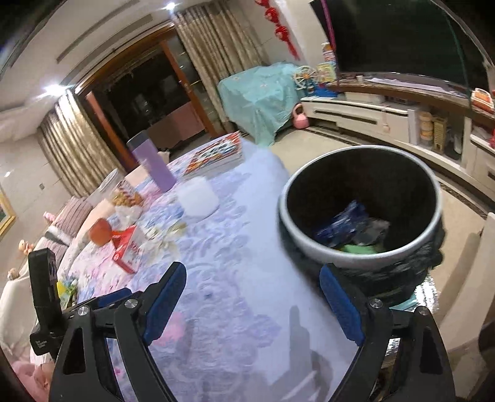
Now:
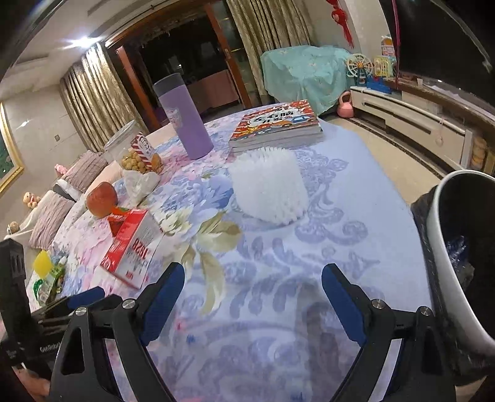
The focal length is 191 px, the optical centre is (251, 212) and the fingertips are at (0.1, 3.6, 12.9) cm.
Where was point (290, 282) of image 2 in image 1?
[206, 242]
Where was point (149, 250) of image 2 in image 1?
[141, 249]
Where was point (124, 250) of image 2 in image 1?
[126, 247]
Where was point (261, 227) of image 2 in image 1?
[196, 221]
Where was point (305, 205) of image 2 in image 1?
[217, 204]
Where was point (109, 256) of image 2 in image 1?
[116, 253]
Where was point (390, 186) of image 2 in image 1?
[274, 181]
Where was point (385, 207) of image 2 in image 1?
[262, 194]
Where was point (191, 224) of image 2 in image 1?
[163, 230]
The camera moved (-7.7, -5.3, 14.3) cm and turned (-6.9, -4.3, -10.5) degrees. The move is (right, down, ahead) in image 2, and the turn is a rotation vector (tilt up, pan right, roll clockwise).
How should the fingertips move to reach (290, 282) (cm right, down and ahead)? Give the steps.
Same point in image 1: (206, 242)
Lens distortion: too large to triangulate
Estimated depth: about 13.6 cm
Right of the camera: about 2.9 cm
Down from the camera: about 5.3 cm
Offset = (right, down, depth) - fingertips = (2.9, 5.3, 13.6) - (0.1, 3.6, 12.9) = (2.8, 1.7, 0.7) cm
Would the fingertips close on that exact spot? maybe
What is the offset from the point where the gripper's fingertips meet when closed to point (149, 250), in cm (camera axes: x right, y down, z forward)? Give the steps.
Same point in image 1: (141, 249)
Lens distortion: significant, but it mostly cancels in the depth
Corrected for the turn = (141, 249) rotated by (6.9, 4.3, 10.5) degrees = (158, 206)
Shift in y = 206 - 250 = -44 px
Pixels from centre = 206 - 212 = -6 px
Depth = (focal length * move down - pixels from centre * move ahead) / shift = (191 * (-5.3) - (-6) * 14.3) / (-44) = (-1012.3 - (-85.8)) / (-44) = -926.5 / (-44) = 21.1 cm
Right of the camera: about -12.7 cm
Down from the camera: about 4.7 cm
Offset = (right, down, depth) - fingertips = (-12.7, 4.7, 21.1) - (0.1, 3.6, 12.9) = (-12.8, 1.1, 8.2) cm
Would the fingertips close on that exact spot? no
